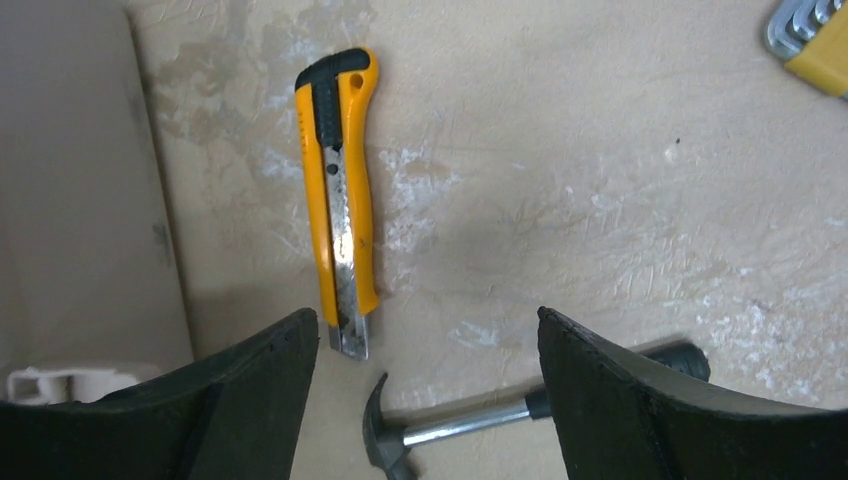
[request] Relative to the gripper, is the yellow utility knife on the left? (yes/no)
[reply] yes
[request] Going 5.2 cm along the direction the fingers point: short of the yellow utility knife still? (yes/no)
[reply] yes
[request] In this wrist-cam shot, is the small hammer right of the fingers? (yes/no)
[reply] yes
